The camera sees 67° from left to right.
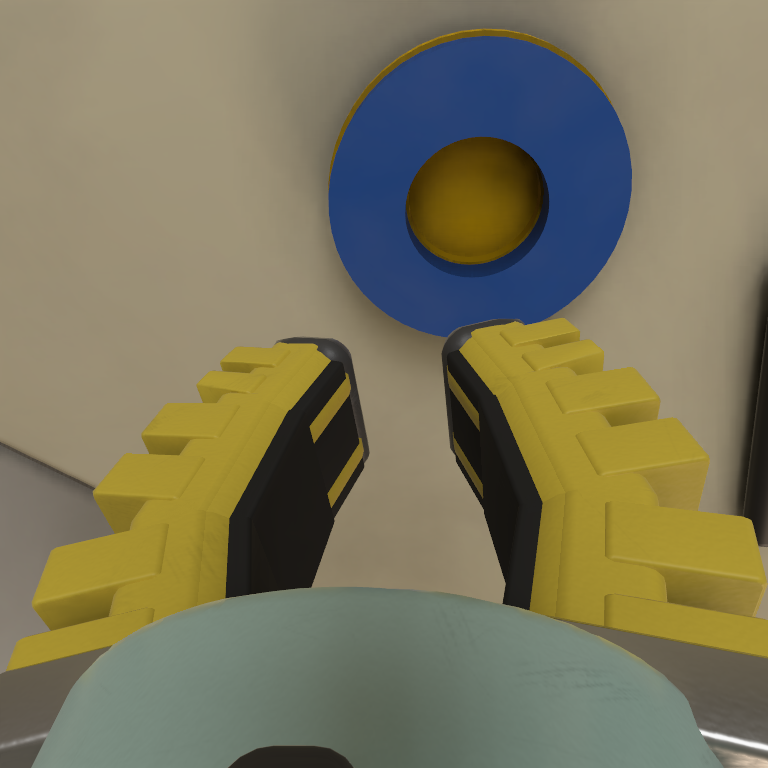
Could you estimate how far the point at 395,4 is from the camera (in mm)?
184

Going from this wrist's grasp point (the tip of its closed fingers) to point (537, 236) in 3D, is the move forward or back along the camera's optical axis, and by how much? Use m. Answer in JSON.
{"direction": "forward", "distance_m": 0.082}

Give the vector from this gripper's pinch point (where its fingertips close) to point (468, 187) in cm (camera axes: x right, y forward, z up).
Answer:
(2.6, 8.7, 7.8)

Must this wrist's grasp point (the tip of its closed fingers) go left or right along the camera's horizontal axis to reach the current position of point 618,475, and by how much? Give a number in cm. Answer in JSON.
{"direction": "right", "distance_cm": 2.7}

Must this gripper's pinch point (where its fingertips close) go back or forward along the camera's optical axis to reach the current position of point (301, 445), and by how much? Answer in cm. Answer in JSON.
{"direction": "back", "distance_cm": 1.9}

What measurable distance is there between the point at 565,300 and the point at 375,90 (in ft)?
0.320

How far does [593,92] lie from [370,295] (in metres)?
0.096

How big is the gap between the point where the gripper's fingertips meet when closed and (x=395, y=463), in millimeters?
188

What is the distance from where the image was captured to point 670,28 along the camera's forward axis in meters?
0.184

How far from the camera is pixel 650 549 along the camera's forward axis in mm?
64

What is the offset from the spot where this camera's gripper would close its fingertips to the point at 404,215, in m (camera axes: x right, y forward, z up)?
(0.003, 0.078, 0.065)

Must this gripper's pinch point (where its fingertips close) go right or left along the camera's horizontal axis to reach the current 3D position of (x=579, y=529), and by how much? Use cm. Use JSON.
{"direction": "right", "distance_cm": 2.0}

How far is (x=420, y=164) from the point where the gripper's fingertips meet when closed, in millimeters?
104

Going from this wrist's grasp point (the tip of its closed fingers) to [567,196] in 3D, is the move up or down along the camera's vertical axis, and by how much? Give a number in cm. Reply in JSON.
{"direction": "up", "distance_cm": 6.9}

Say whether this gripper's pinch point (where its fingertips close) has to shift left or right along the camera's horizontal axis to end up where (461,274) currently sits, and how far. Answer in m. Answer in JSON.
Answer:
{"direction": "right", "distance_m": 0.024}

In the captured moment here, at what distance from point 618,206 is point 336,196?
93 millimetres

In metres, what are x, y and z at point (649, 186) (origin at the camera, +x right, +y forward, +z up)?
(0.098, 0.213, 0.073)

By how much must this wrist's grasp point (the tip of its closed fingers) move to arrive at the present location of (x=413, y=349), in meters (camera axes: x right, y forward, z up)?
(0.010, 0.143, 0.023)

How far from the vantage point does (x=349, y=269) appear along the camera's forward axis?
8.22 inches

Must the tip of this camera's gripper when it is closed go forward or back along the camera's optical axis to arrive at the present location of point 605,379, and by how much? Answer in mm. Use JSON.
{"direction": "back", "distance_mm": 27}
